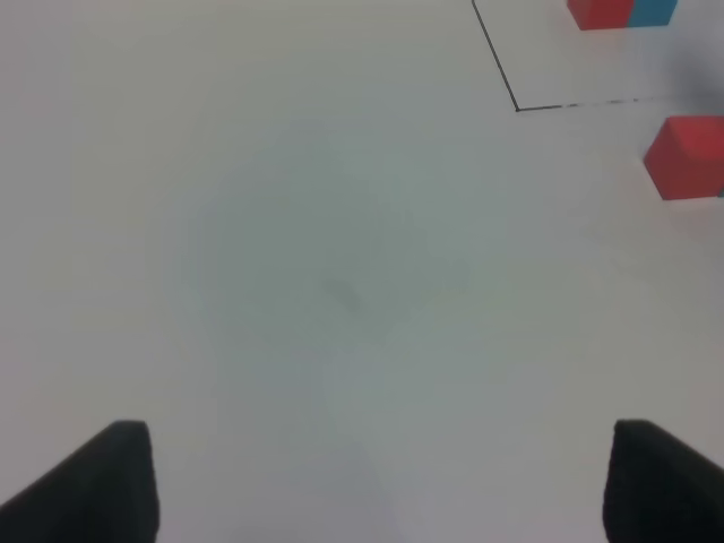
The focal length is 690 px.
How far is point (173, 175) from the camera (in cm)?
49.1
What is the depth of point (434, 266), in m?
0.442
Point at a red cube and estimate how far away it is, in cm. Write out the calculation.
Pixel: (687, 156)
Edge pixels: (683, 115), (683, 198)
Span in the image = 198 - 115 = 83 px
True span: about 5.6 cm
Distance from the camera = focal length * true span / span in the image = 690 * 5.6 / 83 = 46.6 cm
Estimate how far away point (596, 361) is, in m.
0.400
